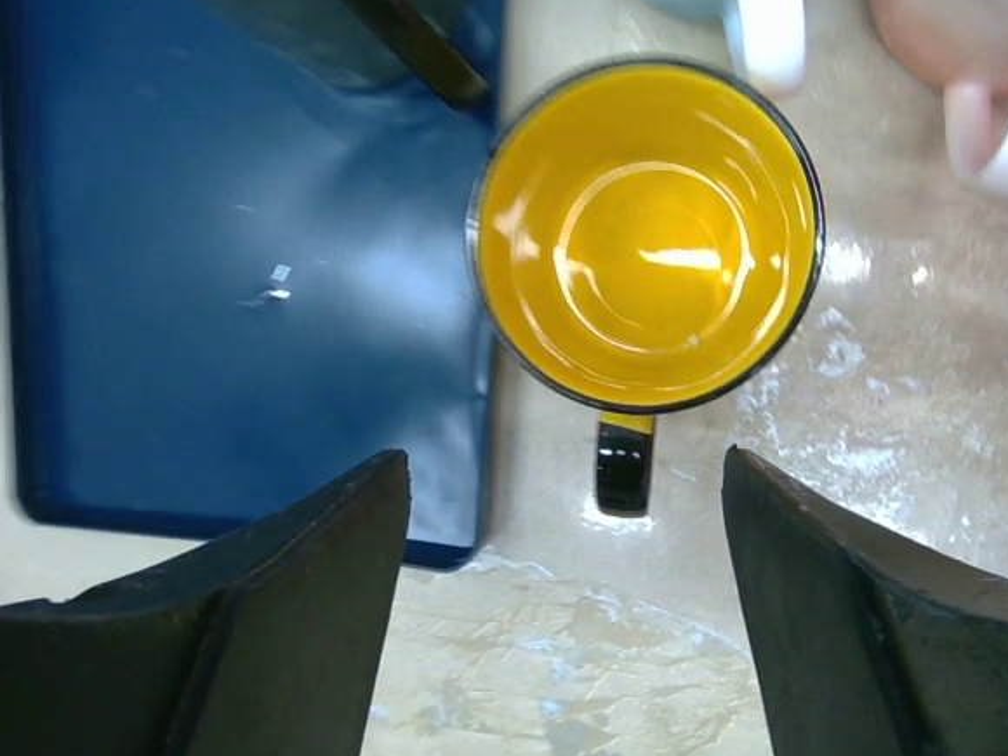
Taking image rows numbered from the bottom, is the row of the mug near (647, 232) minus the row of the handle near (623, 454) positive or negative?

positive

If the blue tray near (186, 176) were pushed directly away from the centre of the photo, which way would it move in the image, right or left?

left

